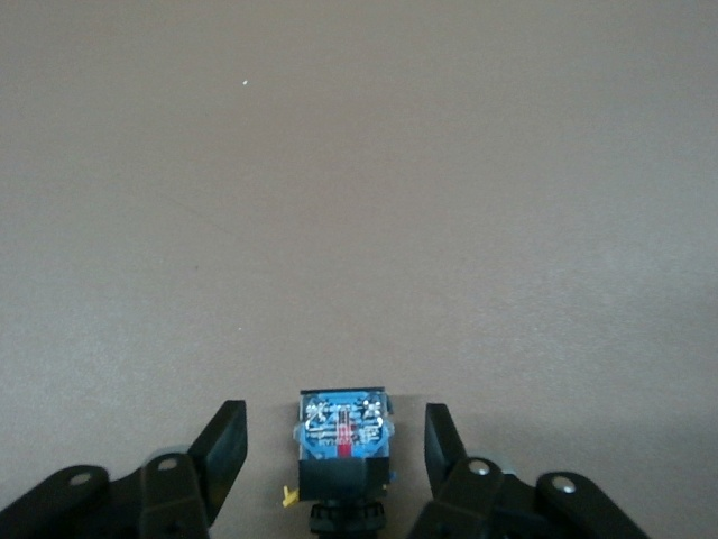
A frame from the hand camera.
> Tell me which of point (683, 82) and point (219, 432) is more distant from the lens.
Point (683, 82)
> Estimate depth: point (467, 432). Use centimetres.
Around 18.1cm
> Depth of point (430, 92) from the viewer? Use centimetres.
Around 23.2cm
